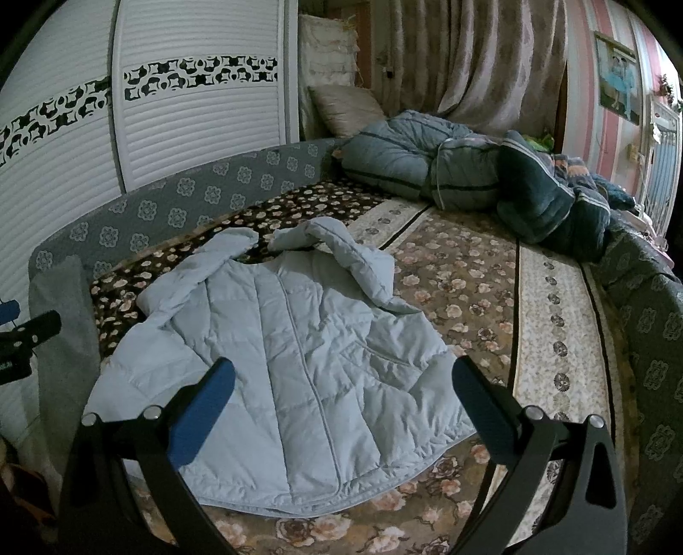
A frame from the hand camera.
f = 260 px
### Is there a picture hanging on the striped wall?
Yes, a framed picture hangs on the striped wall.

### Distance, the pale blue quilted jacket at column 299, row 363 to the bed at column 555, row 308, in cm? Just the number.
68.7

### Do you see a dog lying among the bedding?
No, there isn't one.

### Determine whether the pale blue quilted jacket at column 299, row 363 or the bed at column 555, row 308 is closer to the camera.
pale blue quilted jacket

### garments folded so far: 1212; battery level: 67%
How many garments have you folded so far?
1212 garments

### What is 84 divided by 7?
It is 12.

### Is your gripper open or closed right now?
It is open.

